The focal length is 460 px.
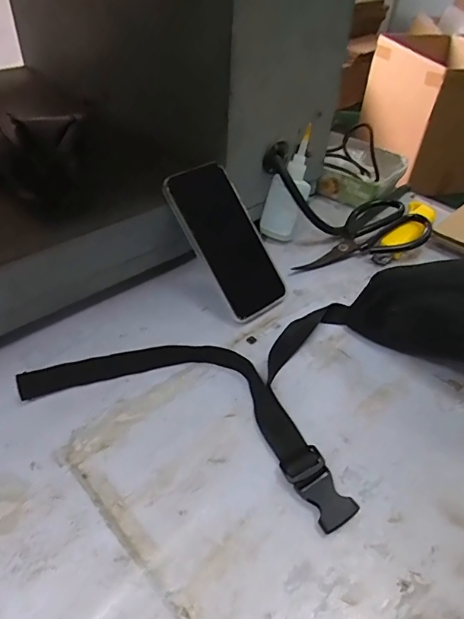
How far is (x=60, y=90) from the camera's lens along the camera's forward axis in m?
0.739

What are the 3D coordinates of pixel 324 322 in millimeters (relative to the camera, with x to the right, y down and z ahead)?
(97, 14, 483)

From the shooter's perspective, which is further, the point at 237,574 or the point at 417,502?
the point at 417,502

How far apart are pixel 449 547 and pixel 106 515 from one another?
0.240m

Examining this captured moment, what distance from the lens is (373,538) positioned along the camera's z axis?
1.049ft

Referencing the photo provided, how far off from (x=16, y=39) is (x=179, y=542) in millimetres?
841

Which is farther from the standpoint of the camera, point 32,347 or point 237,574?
point 32,347

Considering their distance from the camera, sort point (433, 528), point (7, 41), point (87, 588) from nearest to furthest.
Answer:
point (87, 588), point (433, 528), point (7, 41)

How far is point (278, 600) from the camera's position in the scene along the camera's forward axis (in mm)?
291

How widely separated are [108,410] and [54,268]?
143 millimetres

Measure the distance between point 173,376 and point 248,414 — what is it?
78 mm

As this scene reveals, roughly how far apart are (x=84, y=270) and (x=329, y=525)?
0.315 metres

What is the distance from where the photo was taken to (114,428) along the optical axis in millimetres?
379

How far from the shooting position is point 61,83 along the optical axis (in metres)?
0.728

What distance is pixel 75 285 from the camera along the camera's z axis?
0.453 m

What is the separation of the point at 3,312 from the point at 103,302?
103 millimetres

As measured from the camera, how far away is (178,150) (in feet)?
2.084

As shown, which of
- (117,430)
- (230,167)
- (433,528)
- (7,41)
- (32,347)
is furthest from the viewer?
(7,41)

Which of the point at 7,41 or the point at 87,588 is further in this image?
the point at 7,41

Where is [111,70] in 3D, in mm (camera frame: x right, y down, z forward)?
(-166, -329, 632)

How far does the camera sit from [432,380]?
16.90 inches

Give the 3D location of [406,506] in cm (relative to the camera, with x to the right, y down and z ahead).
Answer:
(12.9, 14.6, 34.1)

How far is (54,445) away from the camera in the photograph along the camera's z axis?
0.363m
